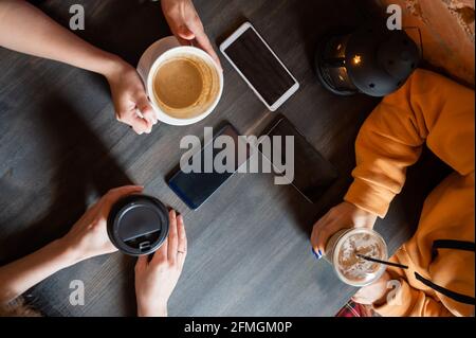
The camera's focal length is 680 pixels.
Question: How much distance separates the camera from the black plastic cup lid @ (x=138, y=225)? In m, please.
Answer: Maybe 1.026m.

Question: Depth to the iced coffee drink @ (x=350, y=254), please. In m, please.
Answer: Depth: 1.079m.

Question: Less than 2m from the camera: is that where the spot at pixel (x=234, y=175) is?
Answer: yes

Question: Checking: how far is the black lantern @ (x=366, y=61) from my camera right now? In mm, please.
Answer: I'd estimate 966mm.

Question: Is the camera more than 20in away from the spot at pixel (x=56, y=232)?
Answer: yes

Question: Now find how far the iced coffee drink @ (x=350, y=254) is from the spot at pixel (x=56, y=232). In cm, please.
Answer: Roughly 46.8cm in a straight line.

